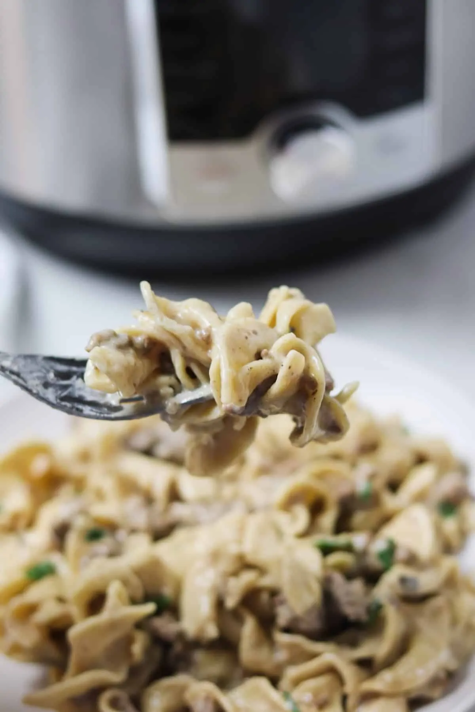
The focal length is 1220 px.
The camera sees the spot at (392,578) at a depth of 39 centimeters.
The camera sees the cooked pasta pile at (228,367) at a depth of 30 centimeters.
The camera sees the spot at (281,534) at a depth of 41 centimeters.
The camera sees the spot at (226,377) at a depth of 30 centimeters.
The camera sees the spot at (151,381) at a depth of 32 centimeters.
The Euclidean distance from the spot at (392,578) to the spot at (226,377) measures 12 centimeters.
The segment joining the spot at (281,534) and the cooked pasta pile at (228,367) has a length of 12 centimeters.
